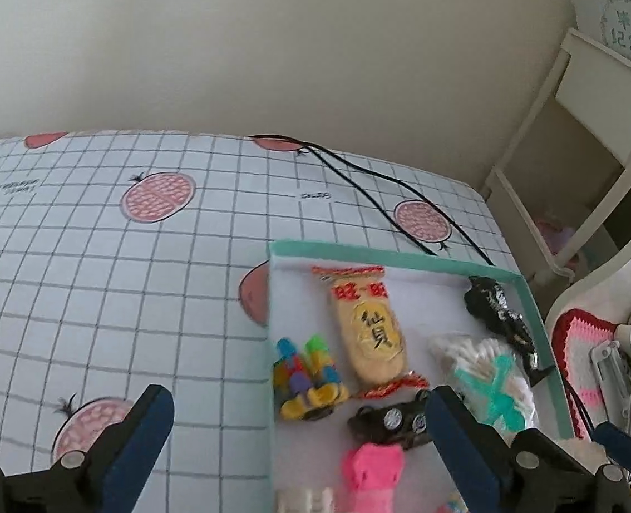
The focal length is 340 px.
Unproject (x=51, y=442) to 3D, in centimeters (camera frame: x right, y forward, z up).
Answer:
(-15.4, 13.3, -10.3)

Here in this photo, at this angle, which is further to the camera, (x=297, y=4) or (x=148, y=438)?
(x=297, y=4)

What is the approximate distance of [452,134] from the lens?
1.535 ft

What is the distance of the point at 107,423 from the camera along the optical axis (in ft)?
0.504

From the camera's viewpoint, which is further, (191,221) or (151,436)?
(191,221)

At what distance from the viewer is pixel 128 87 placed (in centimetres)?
37.0

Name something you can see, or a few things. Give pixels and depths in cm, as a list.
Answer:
- colourful toy (307, 379): 16.9 cm
- shallow teal-rimmed tray (388, 258): 25.8 cm
- black toy car (388, 420): 16.2 cm
- rice cracker packet (369, 337): 20.2 cm

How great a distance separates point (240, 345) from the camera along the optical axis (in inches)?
8.28

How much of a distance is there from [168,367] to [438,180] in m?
0.374

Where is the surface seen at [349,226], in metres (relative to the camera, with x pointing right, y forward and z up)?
(0.031, 0.310, 0.027)

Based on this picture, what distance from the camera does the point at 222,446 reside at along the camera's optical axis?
16.6cm

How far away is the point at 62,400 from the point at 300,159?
0.314 m

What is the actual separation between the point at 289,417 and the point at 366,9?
1.402ft

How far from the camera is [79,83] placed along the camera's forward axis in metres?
0.344

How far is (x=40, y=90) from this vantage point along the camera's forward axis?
330 millimetres

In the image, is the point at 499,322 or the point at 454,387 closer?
the point at 454,387

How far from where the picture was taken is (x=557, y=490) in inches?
1.93

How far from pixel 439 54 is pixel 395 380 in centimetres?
40.7
